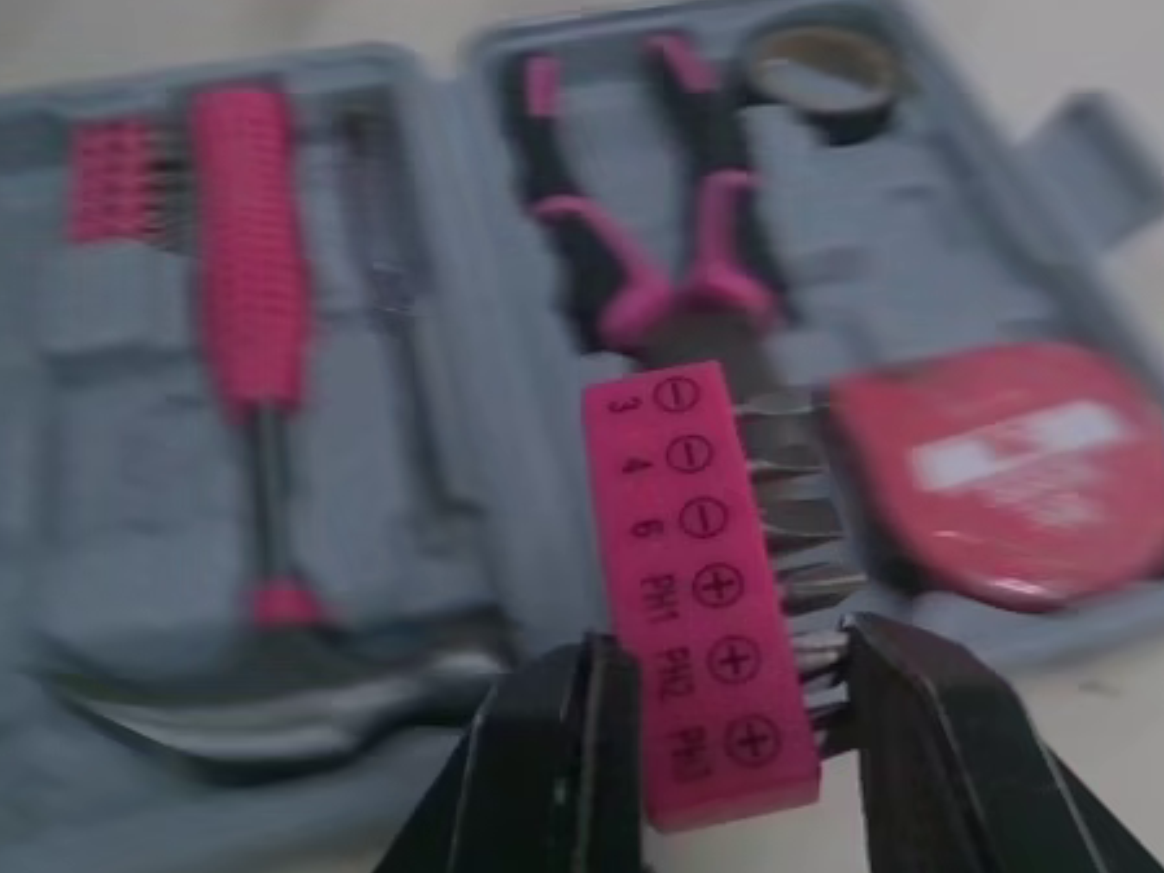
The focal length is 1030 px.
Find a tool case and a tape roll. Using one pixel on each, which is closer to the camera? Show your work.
Tool case: pixel (37, 503), depth ≈ 19.2 cm
Tape roll: pixel (833, 71), depth ≈ 27.0 cm
Comparison: 19.2 < 27.0
Closer to the camera: tool case
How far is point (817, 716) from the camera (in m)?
0.099
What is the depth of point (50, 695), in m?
0.172
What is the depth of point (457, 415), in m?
0.198
